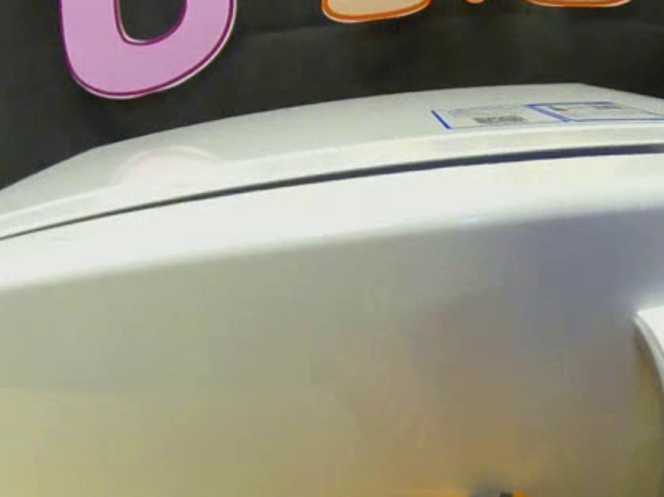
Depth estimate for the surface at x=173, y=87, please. 0.544 meters.
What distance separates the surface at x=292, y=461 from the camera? 0.123 meters.
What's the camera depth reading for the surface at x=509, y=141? 0.133 meters.
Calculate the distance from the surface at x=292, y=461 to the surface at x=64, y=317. 0.071 meters.
